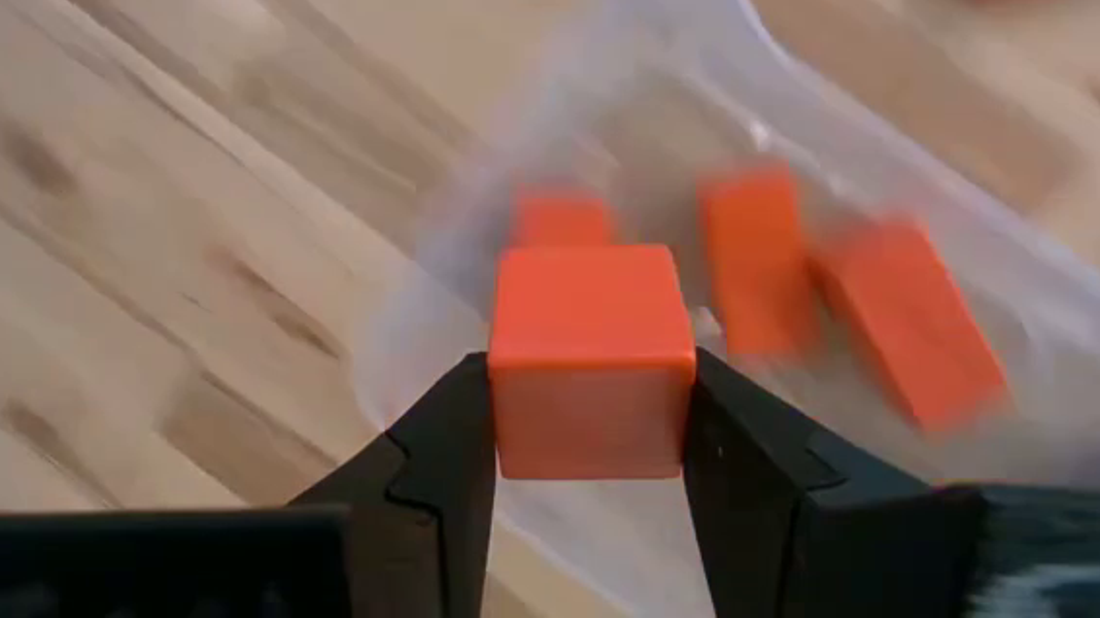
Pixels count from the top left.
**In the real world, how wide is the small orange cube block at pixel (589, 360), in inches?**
1.2 inches.

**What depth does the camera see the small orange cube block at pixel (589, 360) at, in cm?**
9.2 centimeters.

